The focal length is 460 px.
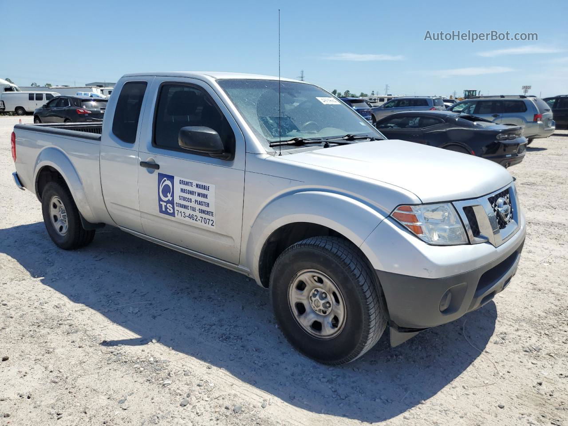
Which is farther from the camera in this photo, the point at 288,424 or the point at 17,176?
the point at 17,176

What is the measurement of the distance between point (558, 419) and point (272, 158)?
2.38 meters

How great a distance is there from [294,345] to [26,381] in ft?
5.81

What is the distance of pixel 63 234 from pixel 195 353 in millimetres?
2850

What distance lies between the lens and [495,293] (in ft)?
10.1

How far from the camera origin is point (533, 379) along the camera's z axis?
3.01 metres

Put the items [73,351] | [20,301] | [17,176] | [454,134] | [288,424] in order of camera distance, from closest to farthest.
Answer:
[288,424] < [73,351] < [20,301] < [17,176] < [454,134]

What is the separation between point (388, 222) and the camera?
8.84ft

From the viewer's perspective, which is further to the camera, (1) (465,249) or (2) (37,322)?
(2) (37,322)

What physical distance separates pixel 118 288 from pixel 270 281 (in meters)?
1.79

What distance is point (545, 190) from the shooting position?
8.81m

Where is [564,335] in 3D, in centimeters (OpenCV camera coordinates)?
(215, 94, 353)

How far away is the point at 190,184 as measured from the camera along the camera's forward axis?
3686mm

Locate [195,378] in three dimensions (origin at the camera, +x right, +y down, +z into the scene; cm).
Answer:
(-58, 108, 299)

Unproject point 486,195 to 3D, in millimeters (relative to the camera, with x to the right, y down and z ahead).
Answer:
(1339, -116, 3031)

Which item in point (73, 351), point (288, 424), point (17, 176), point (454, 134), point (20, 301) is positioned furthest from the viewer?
point (454, 134)

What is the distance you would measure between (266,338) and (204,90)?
6.67 feet

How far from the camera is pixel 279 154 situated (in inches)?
132

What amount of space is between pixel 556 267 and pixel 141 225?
424cm

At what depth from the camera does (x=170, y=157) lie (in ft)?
12.6

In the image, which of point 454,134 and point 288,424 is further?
point 454,134

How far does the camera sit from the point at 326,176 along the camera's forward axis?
2.98 m

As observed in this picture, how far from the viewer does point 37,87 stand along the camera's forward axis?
164 ft
